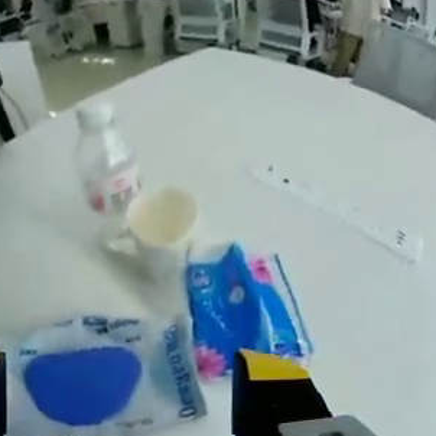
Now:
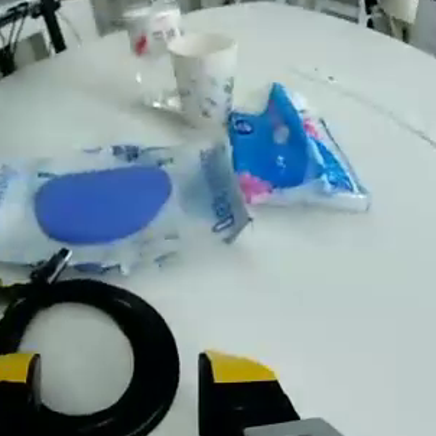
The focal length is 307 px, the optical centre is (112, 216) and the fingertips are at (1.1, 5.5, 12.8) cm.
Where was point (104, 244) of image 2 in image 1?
[96, 427]
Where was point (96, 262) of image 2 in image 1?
out of view
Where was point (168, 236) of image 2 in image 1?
[144, 421]
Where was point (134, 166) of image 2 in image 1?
[106, 346]
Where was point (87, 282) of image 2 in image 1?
out of view
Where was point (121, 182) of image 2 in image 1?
[97, 364]
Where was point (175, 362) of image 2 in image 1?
out of view
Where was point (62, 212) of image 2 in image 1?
[54, 394]
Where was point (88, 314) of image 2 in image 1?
out of view
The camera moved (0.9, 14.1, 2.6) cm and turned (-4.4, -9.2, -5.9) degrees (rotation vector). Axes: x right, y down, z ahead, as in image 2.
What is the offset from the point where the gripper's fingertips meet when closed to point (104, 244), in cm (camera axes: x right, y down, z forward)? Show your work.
In image 1: (96, 427)
Lens distortion: too large to triangulate
Depth ≈ 20.0 cm
Right of the camera = (x − centre x) × depth ÷ focal length = (104 − 112) × 20.0 ÷ 307 = -0.5 cm
Down from the camera = (y − centre y) × depth ÷ focal length = (244 − 216) × 20.0 ÷ 307 = 1.8 cm
Offset = (right, down, depth) − fingertips = (-0.5, 1.8, 20.0) − (1.1, 5.5, 12.8) = (-1.6, -3.7, 7.2) cm
Would the fingertips close on that exact spot? no
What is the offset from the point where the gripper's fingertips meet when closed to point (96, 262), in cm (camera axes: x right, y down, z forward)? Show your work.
In image 1: out of view, so can't triangulate
Depth ≈ 18.8 cm
Right of the camera = (x − centre x) × depth ÷ focal length = (96 − 112) × 18.8 ÷ 307 = -1.0 cm
Down from the camera = (y − centre y) × depth ÷ focal length = (262 − 216) × 18.8 ÷ 307 = 2.8 cm
Offset = (right, down, depth) − fingertips = (-1.0, 2.8, 18.8) − (1.1, 5.5, 12.8) = (-2.1, -2.7, 6.0) cm
Would the fingertips close on that exact spot? no
